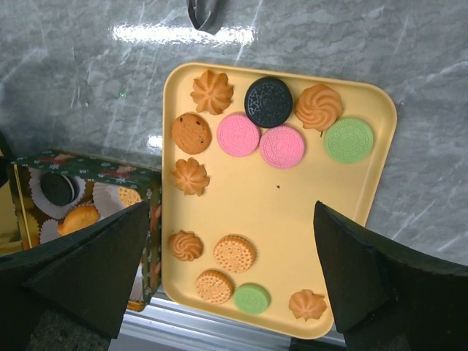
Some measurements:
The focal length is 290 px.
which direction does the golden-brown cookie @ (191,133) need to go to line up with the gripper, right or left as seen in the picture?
right
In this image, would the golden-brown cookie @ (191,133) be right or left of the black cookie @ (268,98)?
left
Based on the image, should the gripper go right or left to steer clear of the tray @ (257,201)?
left
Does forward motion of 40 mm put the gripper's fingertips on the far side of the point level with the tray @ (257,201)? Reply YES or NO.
NO
